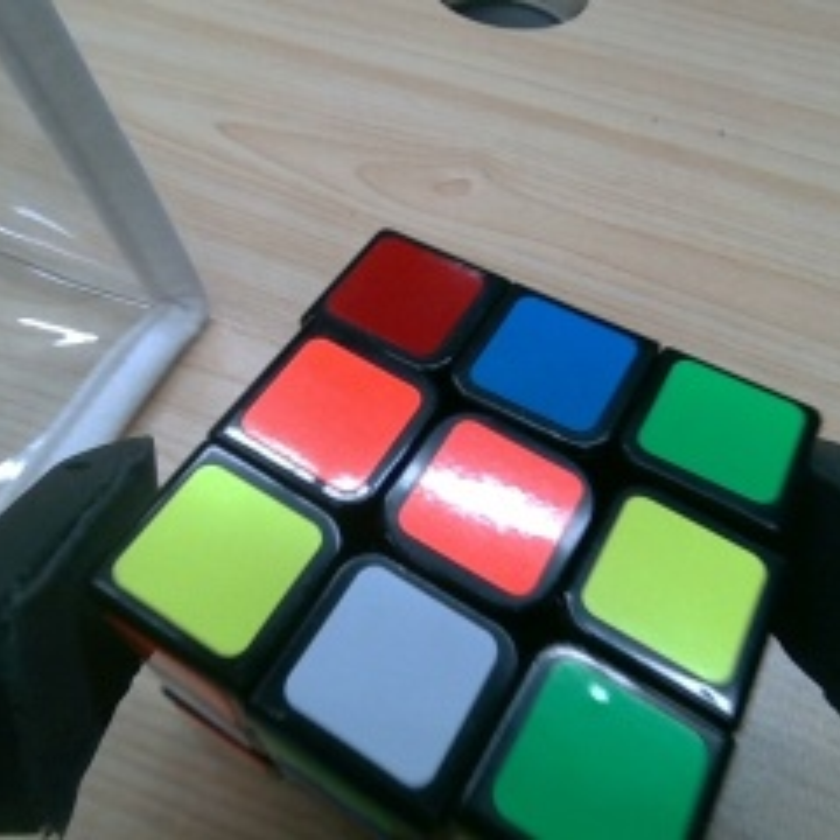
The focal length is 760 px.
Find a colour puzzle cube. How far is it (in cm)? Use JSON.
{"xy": [439, 582], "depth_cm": 6.7}
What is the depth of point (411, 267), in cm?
8.7
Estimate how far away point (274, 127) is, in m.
0.194
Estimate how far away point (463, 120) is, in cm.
19.9
